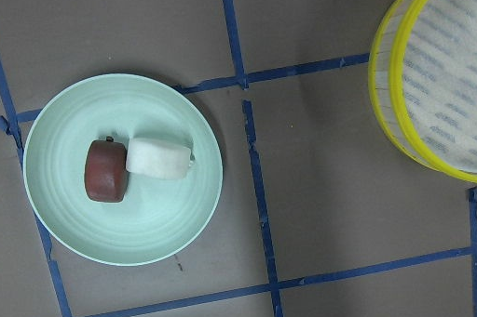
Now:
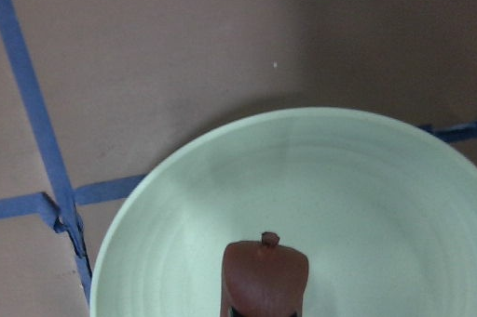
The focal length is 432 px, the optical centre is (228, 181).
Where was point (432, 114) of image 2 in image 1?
[180, 81]
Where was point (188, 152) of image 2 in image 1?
[67, 92]
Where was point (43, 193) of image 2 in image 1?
[1, 116]
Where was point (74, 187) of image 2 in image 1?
[17, 113]
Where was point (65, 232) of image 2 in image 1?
[12, 136]
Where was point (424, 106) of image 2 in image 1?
[176, 77]
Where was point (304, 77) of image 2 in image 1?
[123, 63]
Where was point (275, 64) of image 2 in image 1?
[109, 57]
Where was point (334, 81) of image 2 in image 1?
[136, 65]
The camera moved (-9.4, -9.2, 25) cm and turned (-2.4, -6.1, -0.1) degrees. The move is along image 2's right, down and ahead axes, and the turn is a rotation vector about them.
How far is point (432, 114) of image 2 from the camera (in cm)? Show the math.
Match in image 1: (180, 81)
Lens distortion: small
With the camera's turn undone = (180, 81) rotated by (2.4, 6.1, 0.1) degrees = (226, 62)
Shift in x = 226 - 432 = -206 px
Pixels from centre = 226 - 228 = -2 px
Depth = (focal length * move right - pixels from centre * move ahead) / shift = (432 * (-9.4) - (-2) * 25) / (-206) = (-4060.8 - (-50)) / (-206) = -4010.8 / (-206) = 19.5 cm
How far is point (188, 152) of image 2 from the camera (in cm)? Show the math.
Match in image 1: (67, 92)
Lens distortion: small
With the camera's turn undone = (67, 92) rotated by (2.4, 6.1, 0.1) degrees = (116, 76)
Shift in y = 76 - 152 = -76 px
Pixels from centre = 76 - 181 = -105 px
Depth = (focal length * move down - pixels from centre * move ahead) / shift = (432 * (-9.2) - (-105) * 25) / (-76) = (-3974.4 - (-2625)) / (-76) = -1349.4 / (-76) = 17.8 cm
